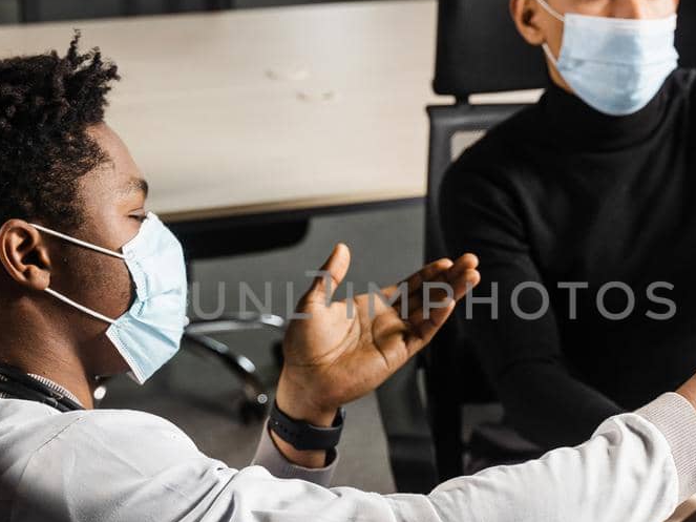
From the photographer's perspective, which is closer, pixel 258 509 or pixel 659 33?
pixel 258 509

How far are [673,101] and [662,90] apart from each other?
0.02m

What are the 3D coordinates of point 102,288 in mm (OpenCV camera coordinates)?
(-179, 20, 1153)

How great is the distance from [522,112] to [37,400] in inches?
41.4

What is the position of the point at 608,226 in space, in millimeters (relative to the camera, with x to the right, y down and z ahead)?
(326, -43, 1944)

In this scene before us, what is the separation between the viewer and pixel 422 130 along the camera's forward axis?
8.77 feet

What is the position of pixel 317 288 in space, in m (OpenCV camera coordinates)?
(-0.02, 0.02, 1.26)

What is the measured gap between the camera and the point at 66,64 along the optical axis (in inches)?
47.0

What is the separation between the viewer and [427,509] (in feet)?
3.38

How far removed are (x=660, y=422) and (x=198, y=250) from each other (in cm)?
197

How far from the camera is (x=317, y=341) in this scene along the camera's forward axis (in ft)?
4.07

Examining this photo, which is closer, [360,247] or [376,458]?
[376,458]

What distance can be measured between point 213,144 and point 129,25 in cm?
90

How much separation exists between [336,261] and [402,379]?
2.50 ft

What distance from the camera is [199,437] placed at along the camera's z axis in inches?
127

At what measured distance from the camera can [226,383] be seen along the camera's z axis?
3467 millimetres

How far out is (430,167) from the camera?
6.92 feet

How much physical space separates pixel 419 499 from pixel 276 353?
8.09ft

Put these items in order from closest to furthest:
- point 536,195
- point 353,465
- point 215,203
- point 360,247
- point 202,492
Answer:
point 202,492
point 536,195
point 215,203
point 353,465
point 360,247

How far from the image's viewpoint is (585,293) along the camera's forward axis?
6.39 feet

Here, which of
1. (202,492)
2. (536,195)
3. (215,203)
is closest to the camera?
(202,492)

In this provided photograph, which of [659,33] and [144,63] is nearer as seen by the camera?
[659,33]

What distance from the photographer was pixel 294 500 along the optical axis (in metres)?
1.04
